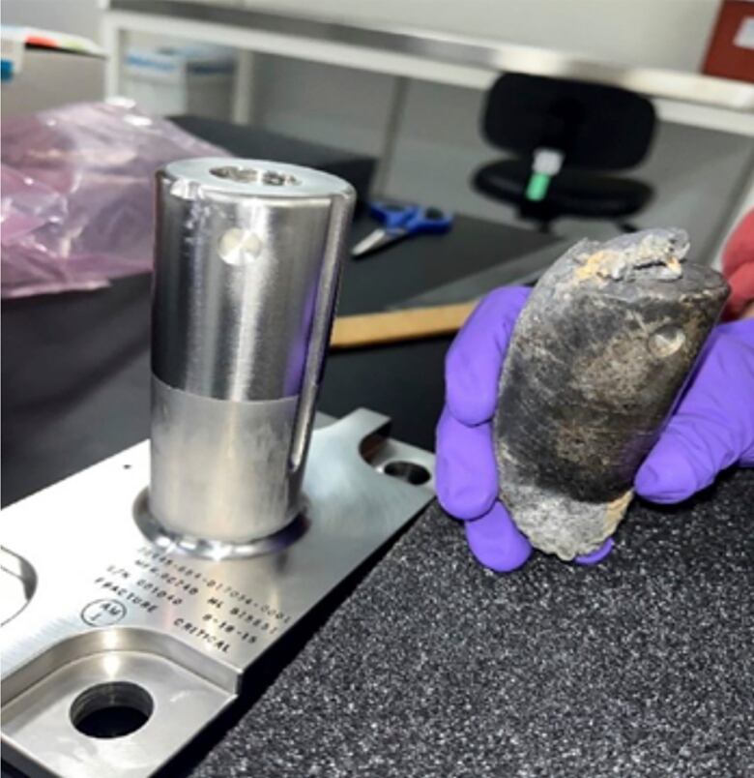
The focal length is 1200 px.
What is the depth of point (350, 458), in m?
0.591
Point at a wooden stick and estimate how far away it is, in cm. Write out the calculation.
Position in the image: (399, 325)
Edge pixels: (333, 335), (473, 310)
Size in pixels = √((473 - 333)² + (335 - 310)²) = 142 px
Real size ≈ 9.0 cm
Distance from the camera = focal length · real size / size in pixels = 1200 · 9.0 / 142 = 76.1 cm
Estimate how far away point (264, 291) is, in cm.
49.5
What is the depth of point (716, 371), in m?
0.594
